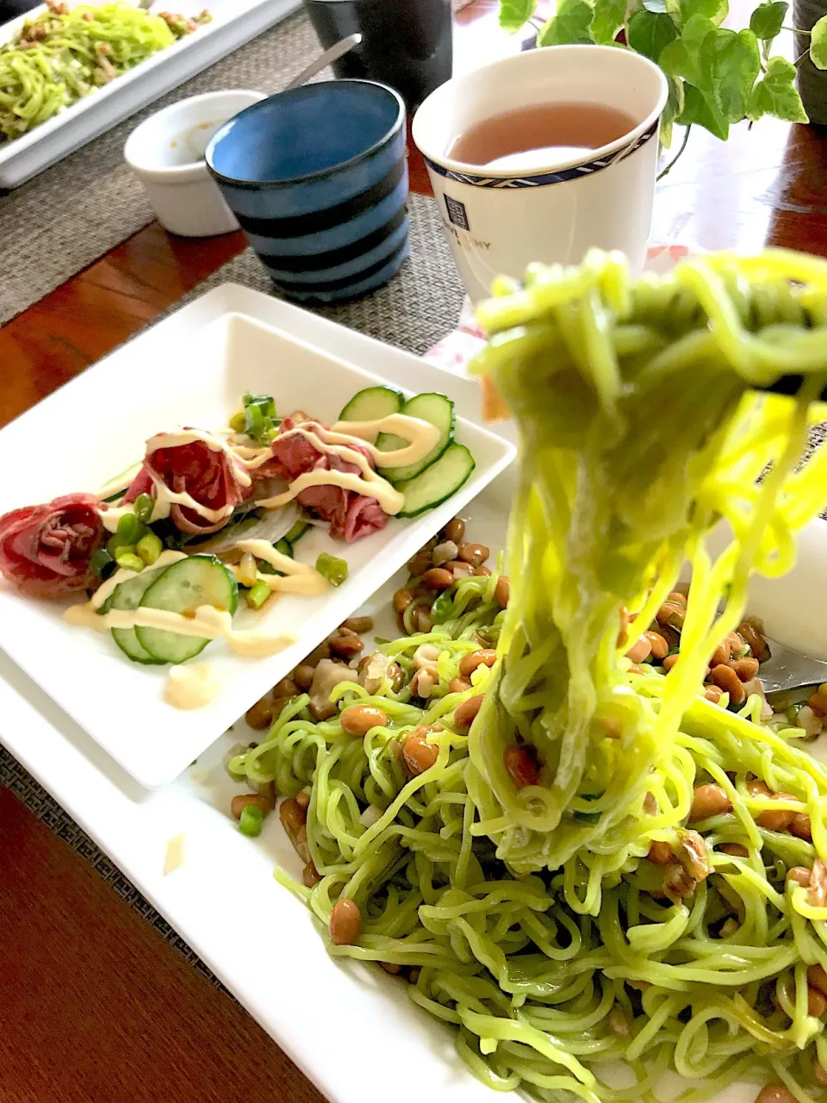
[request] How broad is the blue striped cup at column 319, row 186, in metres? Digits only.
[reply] 0.085
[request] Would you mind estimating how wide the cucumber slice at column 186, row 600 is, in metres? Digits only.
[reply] 0.038
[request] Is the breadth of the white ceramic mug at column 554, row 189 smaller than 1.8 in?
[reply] no
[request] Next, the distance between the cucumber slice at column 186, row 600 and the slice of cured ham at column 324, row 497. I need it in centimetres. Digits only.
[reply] 5.9
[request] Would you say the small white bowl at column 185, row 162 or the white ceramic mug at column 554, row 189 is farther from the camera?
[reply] small white bowl
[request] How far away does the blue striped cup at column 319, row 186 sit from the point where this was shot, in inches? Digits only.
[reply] 17.5
